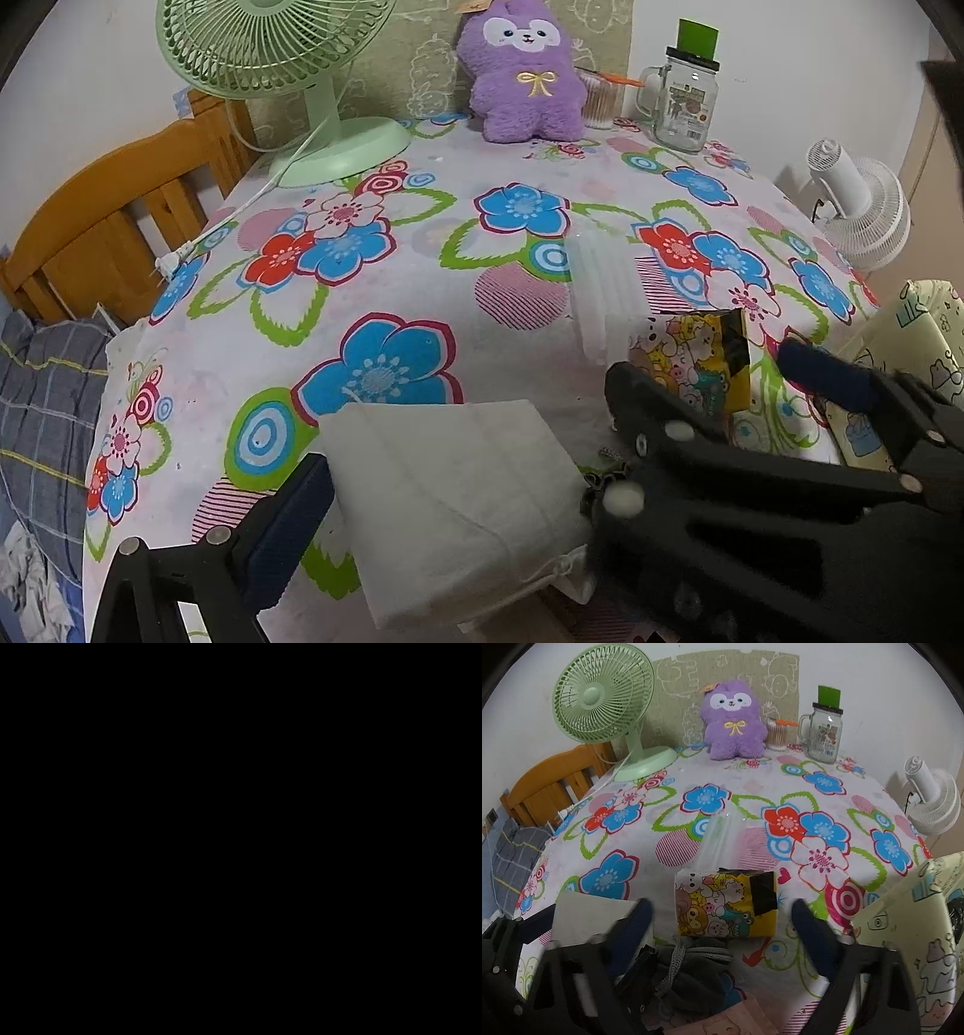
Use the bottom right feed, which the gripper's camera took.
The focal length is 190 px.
Depth estimate for the purple plush at 733,730, please. ~32.3 cm.
Guess how far the cotton-swab cup at 777,733 is from the lens. ~36.3 cm.
Compute the real length of the yellow cartoon-print tissue pack at 726,905. ~7.2 cm.
Using depth, how far is the grey corded pouch at 692,959 from the yellow cartoon-print tissue pack at 726,905? ~4.4 cm.
